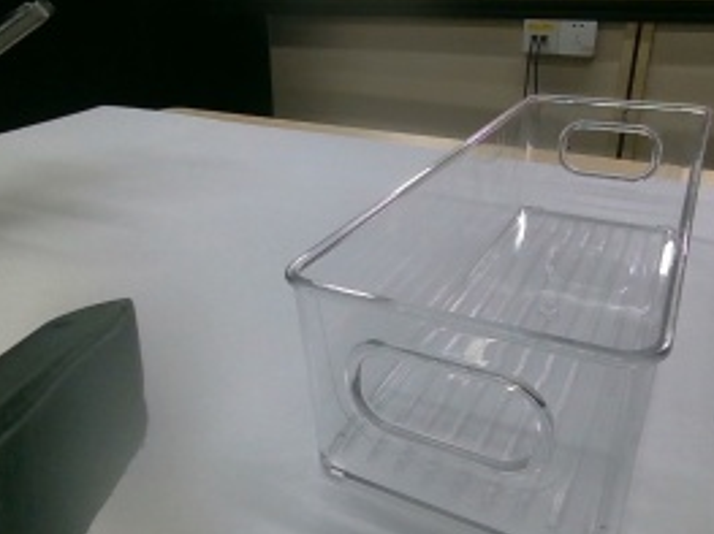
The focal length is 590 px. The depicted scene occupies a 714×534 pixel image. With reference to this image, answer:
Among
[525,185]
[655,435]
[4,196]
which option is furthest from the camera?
[4,196]

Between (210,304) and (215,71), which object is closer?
(210,304)

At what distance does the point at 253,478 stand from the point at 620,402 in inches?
4.74

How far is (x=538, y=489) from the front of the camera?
0.159 m

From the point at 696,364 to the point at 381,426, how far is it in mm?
147

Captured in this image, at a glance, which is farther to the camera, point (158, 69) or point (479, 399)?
point (158, 69)

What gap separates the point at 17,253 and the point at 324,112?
5.156ft

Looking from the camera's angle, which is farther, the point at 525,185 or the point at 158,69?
the point at 158,69

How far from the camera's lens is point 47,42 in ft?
4.119

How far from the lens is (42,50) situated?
123.9 cm

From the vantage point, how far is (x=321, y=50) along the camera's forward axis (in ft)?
5.774

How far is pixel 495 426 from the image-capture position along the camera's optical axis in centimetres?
20.8

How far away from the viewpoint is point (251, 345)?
26.4 cm

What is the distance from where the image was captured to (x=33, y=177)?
0.498 m

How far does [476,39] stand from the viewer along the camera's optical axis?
151.9 centimetres

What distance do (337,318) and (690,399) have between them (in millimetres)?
147

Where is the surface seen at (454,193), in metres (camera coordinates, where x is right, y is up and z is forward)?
(0.044, 0.032, 0.261)

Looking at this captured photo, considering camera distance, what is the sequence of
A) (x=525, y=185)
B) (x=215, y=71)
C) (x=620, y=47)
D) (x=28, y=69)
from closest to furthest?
(x=525, y=185)
(x=28, y=69)
(x=620, y=47)
(x=215, y=71)

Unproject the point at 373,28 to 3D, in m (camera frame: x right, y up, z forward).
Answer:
(0.047, 0.664, 1.649)

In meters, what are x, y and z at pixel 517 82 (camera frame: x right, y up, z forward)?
(0.415, 0.477, 1.517)

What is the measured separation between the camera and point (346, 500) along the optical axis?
0.607 ft

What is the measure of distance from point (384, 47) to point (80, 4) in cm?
76.5

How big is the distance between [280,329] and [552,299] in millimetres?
131
